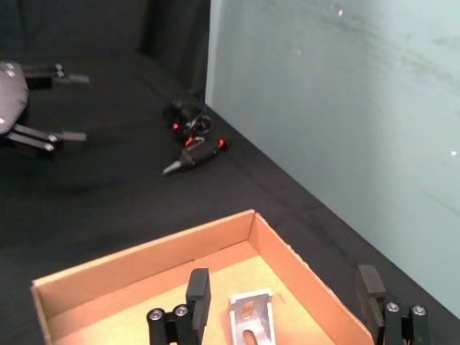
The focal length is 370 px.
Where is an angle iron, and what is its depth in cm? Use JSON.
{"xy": [251, 316], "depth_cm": 30.1}
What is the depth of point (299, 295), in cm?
33.9
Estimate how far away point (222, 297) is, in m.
0.328
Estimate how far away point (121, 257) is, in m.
0.296
